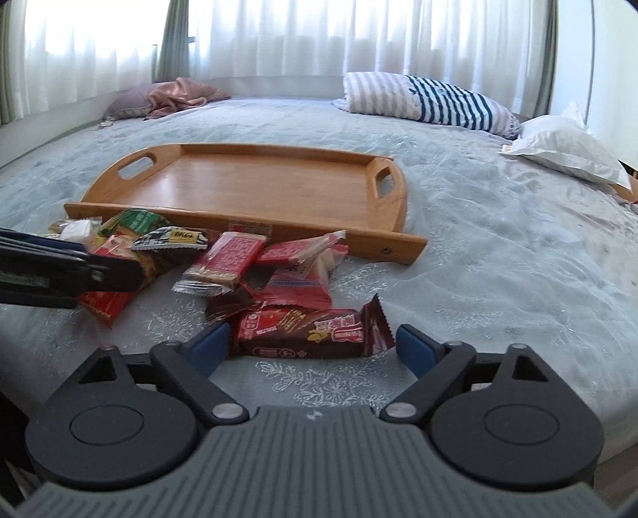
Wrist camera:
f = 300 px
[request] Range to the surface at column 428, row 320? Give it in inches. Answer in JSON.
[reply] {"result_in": 7.0}
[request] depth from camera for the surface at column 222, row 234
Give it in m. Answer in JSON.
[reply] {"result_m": 0.216}
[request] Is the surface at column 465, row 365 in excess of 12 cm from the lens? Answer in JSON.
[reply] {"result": false}
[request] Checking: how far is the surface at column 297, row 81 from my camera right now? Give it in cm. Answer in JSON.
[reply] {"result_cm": 156.0}
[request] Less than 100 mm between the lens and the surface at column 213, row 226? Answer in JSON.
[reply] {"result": false}
